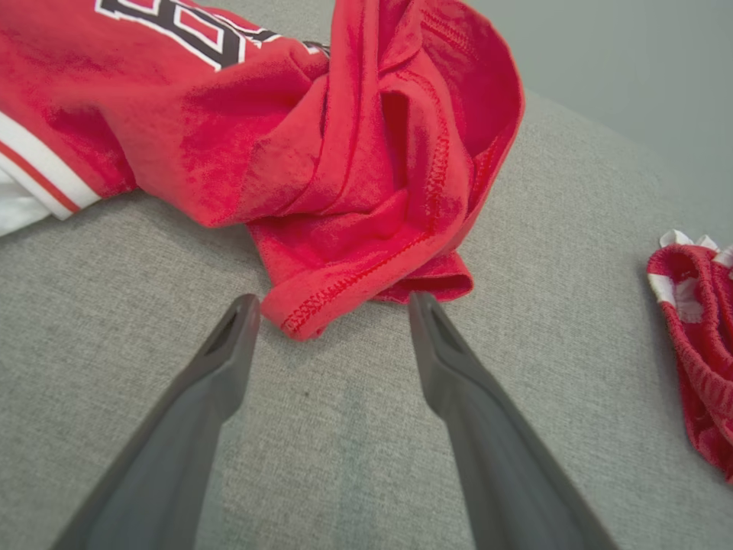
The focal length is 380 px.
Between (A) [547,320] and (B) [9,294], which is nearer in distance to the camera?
(B) [9,294]

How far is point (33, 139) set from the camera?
12.3 cm

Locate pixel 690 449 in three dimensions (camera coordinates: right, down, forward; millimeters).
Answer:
(164, 89, 204)

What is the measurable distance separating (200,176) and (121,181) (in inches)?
1.70

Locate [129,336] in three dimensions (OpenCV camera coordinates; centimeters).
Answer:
(-9.1, 2.4, 13.5)

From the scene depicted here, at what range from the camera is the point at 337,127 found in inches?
5.45

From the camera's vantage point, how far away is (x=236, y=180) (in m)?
0.14

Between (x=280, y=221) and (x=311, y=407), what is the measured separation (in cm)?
7.5

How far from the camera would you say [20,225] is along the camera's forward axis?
0.13m

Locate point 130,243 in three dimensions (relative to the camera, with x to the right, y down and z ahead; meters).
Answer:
(-0.100, -0.013, 0.148)

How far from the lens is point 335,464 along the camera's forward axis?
0.14m

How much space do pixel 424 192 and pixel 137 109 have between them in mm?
106

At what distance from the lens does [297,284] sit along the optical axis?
0.13 m

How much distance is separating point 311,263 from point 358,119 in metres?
0.06

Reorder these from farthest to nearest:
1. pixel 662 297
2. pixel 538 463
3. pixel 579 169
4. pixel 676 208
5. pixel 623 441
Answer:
pixel 676 208
pixel 579 169
pixel 662 297
pixel 623 441
pixel 538 463

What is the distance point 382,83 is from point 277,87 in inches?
1.71

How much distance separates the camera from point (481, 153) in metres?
0.16

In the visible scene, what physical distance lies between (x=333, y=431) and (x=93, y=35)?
172mm

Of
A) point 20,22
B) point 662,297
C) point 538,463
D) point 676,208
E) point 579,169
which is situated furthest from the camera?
point 676,208

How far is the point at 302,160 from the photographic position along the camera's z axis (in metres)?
0.13

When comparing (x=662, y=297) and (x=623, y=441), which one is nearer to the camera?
(x=623, y=441)

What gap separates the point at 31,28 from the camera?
0.387 feet

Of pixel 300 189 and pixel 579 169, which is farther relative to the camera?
pixel 579 169
